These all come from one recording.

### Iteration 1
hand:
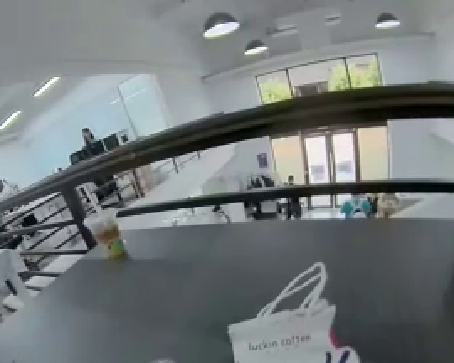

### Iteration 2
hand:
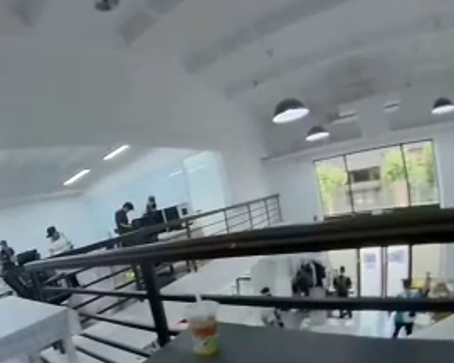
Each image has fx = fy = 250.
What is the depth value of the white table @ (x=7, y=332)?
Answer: Approximately 75 cm.
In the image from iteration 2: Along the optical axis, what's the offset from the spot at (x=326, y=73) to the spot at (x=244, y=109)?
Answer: Roughly 96 cm farther from the camera.
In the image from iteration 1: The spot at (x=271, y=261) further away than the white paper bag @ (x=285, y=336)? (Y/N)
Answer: Y.
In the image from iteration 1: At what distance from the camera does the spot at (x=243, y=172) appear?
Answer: Estimated at 804 cm.
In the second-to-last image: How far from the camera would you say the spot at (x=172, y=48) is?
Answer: 560 cm from the camera.
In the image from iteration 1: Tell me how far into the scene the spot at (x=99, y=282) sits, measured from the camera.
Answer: 53 cm from the camera.
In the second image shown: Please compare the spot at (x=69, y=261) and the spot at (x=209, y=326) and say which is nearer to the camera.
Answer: I'd say the spot at (x=209, y=326).
